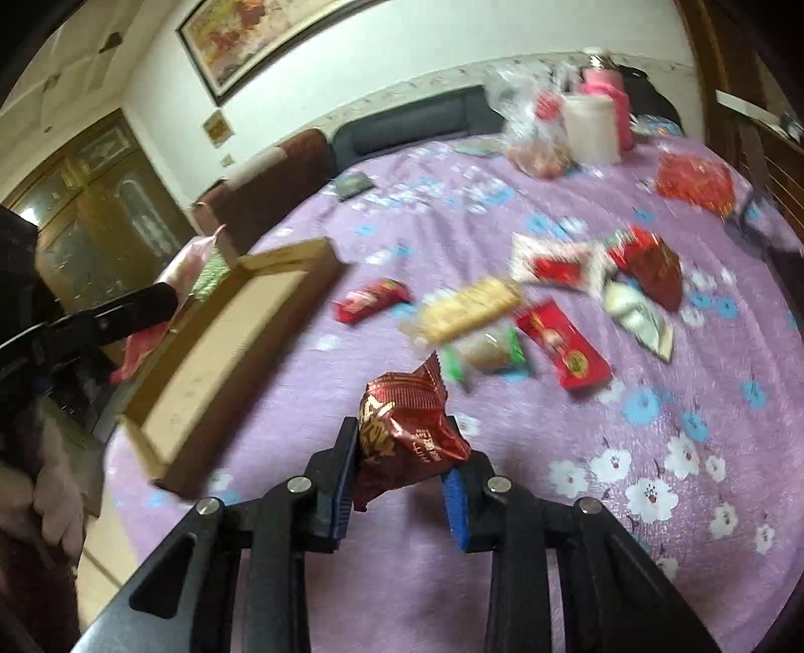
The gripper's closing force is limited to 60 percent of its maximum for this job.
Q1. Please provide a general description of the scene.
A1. The scene shows an indoor room in which a table bears a flowered covering and an assortment of small wrapped items. A black two-jawed gripper is in the foreground, and a framed picture hangs on the pale wall behind.

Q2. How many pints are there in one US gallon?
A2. There are eight US pints in one US gallon.

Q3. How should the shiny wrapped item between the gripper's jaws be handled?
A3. Gently, with light and even pressure.

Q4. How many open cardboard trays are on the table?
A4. There is one open cardboard tray on the table.

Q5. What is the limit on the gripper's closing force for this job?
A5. The closing force is limited to 60 percent of its maximum.

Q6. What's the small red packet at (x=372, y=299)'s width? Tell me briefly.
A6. Roughly 2.8 centimeters.

